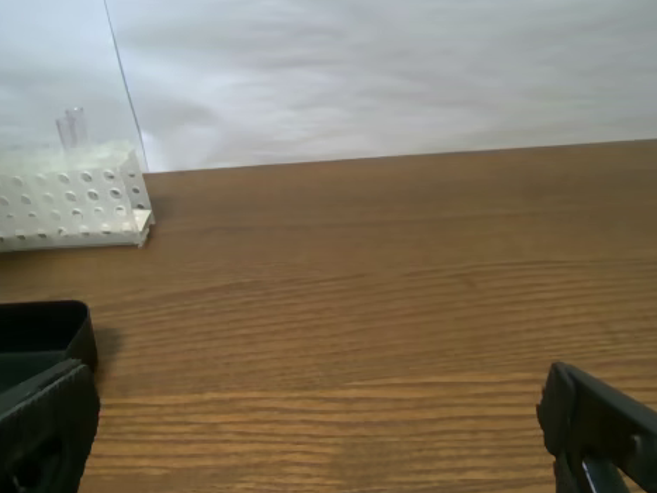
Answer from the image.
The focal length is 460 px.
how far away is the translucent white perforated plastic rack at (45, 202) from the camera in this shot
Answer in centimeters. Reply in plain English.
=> From the viewpoint of this photo, the translucent white perforated plastic rack at (45, 202) is 43.9 centimeters away.
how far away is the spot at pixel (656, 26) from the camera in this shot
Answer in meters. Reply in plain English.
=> The estimated depth of the spot at pixel (656, 26) from the camera is 0.572 meters.
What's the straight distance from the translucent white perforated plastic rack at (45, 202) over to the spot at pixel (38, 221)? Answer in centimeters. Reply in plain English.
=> The direct distance between the translucent white perforated plastic rack at (45, 202) and the spot at pixel (38, 221) works out to 2.6 centimeters.
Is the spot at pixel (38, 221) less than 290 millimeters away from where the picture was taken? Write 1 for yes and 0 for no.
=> 0
